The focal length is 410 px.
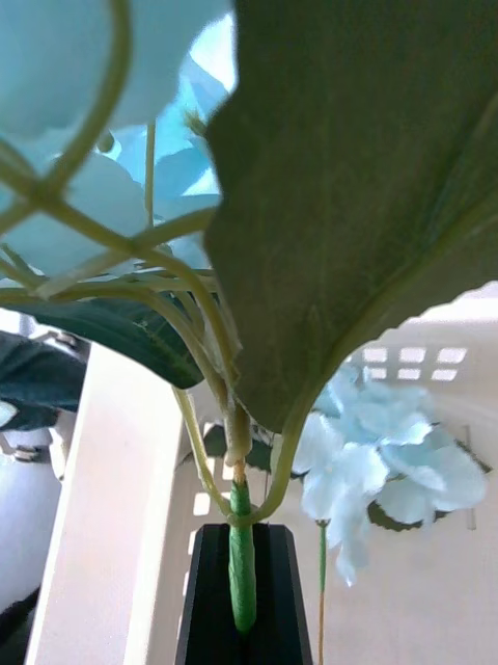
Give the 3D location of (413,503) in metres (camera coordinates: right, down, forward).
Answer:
(0.106, 0.109, 0.257)

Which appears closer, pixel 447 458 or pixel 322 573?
pixel 447 458

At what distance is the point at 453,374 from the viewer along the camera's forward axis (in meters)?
0.30

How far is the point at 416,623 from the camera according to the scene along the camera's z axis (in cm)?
28.4

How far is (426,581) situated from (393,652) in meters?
0.05

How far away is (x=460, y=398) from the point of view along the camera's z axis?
12.32 inches

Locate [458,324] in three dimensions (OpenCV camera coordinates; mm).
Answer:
(126, -5, 242)

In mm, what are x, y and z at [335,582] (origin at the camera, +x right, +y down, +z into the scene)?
(68, 190, 307)

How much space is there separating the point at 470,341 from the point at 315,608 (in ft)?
0.74

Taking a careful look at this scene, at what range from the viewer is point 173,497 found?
0.900 ft

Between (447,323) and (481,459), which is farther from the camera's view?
(481,459)

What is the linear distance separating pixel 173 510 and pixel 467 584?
21.2 cm

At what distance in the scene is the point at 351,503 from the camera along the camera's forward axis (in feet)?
0.76

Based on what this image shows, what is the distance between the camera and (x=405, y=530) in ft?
1.00

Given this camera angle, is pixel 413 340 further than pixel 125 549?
No

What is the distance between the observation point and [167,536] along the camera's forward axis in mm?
266

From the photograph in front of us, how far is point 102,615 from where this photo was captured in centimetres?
31.6

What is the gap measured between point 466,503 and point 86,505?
291 mm

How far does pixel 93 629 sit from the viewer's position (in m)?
0.31

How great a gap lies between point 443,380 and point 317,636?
213 mm

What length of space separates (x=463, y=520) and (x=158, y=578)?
219 millimetres

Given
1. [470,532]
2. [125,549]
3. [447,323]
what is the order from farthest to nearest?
[125,549] → [470,532] → [447,323]

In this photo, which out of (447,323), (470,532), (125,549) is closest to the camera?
(447,323)
